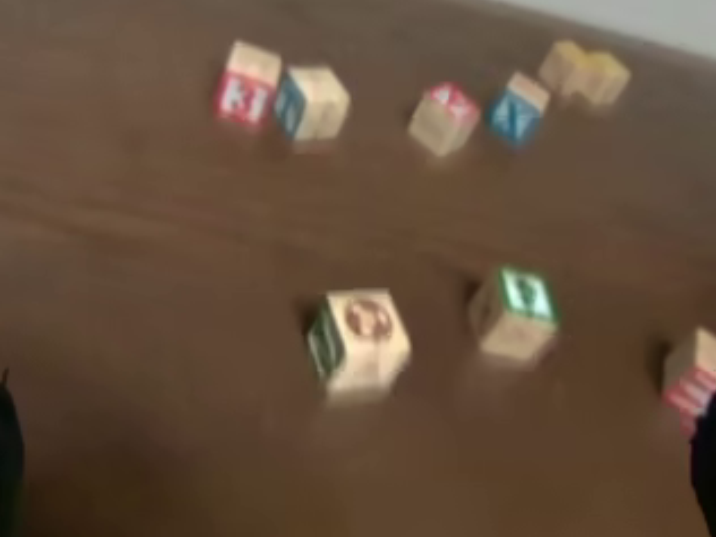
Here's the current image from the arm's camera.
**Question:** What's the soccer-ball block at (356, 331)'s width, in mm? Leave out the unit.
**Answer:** 42

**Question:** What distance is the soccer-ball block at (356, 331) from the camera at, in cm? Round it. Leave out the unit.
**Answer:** 29

